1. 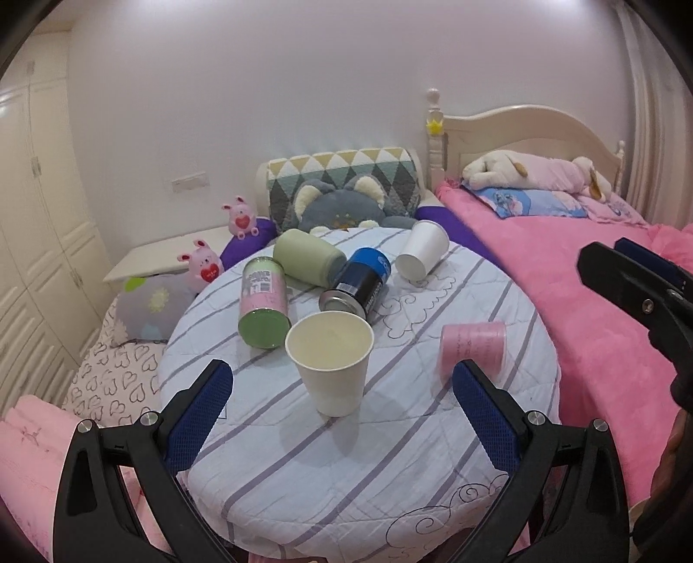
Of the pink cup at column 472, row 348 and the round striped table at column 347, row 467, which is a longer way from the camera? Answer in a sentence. The pink cup is more distant.
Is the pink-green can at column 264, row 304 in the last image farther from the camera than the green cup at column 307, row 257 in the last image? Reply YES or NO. NO.
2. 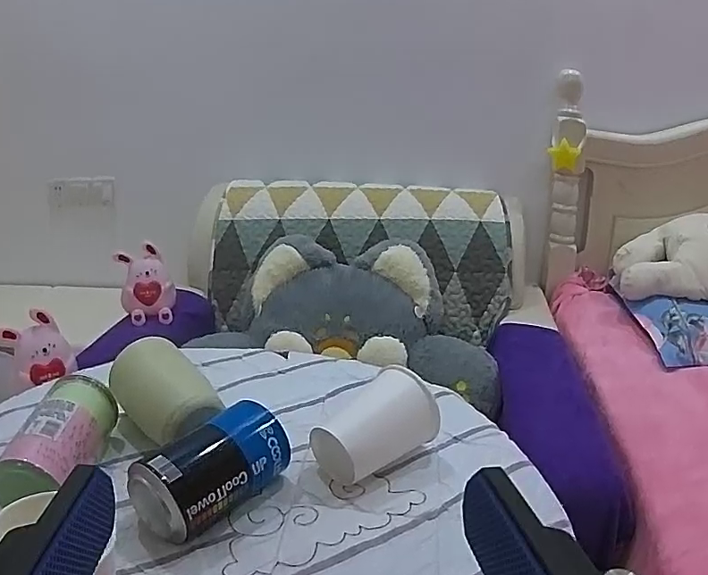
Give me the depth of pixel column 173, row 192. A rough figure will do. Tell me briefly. Close to 56 inches.
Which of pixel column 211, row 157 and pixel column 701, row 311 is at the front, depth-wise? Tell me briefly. Going with pixel column 701, row 311.
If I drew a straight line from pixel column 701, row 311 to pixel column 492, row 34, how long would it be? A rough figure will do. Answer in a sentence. That's roughly 30 inches.
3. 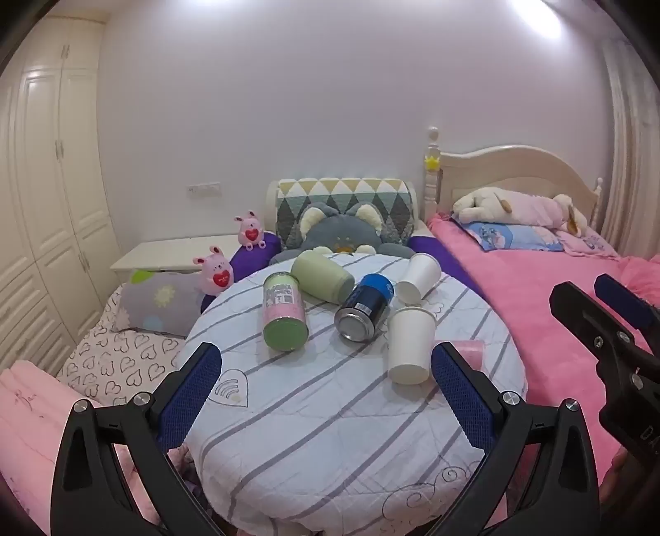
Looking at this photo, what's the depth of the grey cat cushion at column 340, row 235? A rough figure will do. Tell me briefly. About 42 inches.
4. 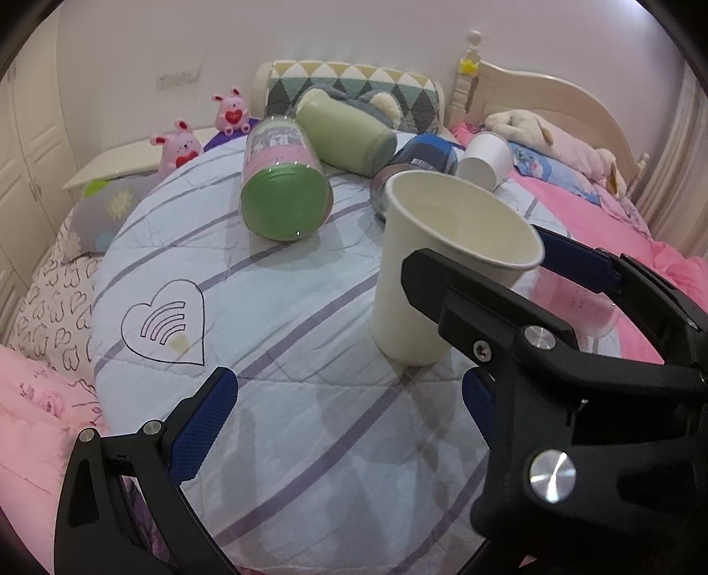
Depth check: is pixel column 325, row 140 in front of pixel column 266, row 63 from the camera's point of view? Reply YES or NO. YES.
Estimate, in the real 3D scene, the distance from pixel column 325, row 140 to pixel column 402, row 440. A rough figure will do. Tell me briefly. Roughly 11 inches in a straight line.
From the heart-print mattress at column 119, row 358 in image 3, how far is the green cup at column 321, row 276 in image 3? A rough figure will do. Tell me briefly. Just about 41 inches.
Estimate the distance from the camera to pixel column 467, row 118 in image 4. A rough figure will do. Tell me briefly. 40 inches.
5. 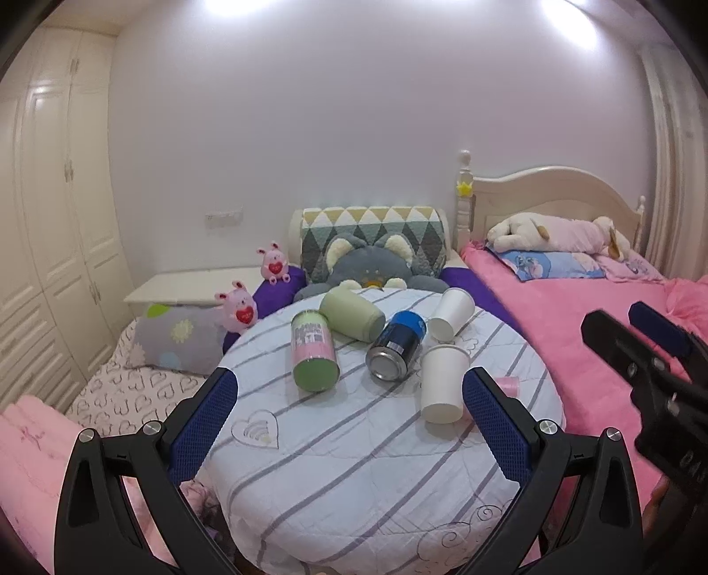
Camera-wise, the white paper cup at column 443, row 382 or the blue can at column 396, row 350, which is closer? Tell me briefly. Going with the white paper cup.
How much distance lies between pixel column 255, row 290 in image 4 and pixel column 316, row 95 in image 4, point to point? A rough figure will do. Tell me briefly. ~35 inches
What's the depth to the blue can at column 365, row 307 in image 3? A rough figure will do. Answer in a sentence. The depth is 14 inches.
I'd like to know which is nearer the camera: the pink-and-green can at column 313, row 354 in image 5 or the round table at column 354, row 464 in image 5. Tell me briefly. Looks like the round table.
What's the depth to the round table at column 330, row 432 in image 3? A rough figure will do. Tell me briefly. 10 inches from the camera.
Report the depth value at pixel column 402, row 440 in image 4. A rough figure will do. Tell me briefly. 5 inches from the camera.
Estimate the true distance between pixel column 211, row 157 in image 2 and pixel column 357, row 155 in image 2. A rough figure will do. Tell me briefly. Straight line: 15 inches.
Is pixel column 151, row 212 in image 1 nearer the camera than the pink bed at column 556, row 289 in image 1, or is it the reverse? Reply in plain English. Going with the pink bed at column 556, row 289 in image 1.
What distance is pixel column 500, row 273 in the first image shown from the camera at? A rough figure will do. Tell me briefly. 16 inches, roughly.
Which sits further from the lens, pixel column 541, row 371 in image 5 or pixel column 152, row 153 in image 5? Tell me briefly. Pixel column 152, row 153 in image 5, I'd say.
